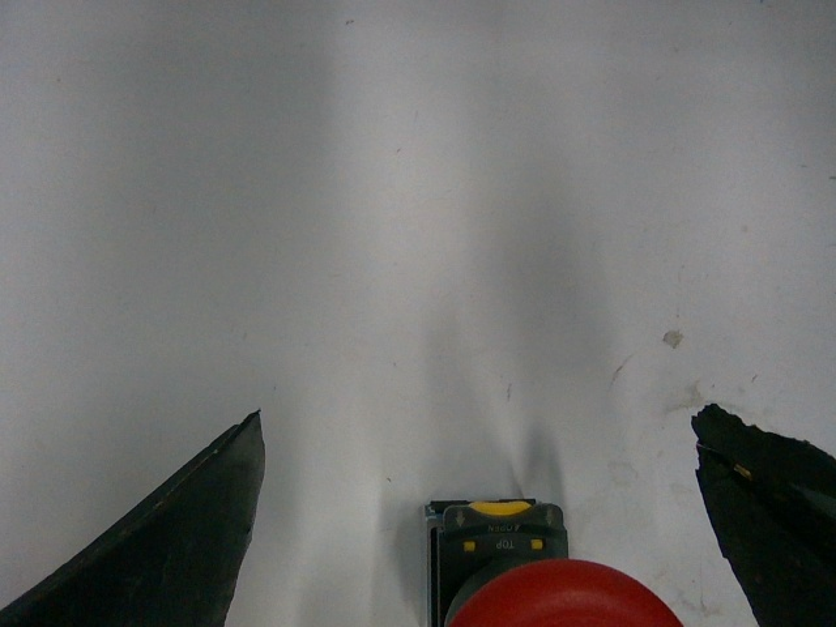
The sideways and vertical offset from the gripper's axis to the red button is 0.4 inches to the right and 0.3 inches down.
